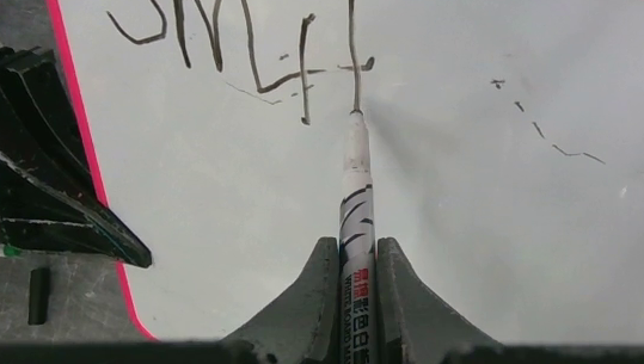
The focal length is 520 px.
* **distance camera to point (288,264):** 244 mm
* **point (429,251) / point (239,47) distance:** 104 mm
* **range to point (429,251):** 198 mm
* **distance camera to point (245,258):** 257 mm
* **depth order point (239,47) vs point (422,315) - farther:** point (239,47)
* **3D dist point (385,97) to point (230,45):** 62 mm
